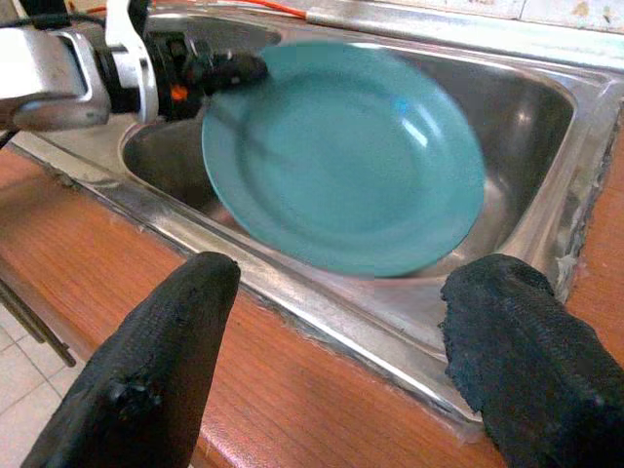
The distance from the camera to the plate @ x=341, y=155 comes out to 28.5 cm.
From the plate @ x=341, y=155 to point x=206, y=365 it is 22.6 cm.
The distance from the camera to point x=206, y=365 is 7.9 cm.
Point x=310, y=392 lies at roughly 15.7 cm from the camera.
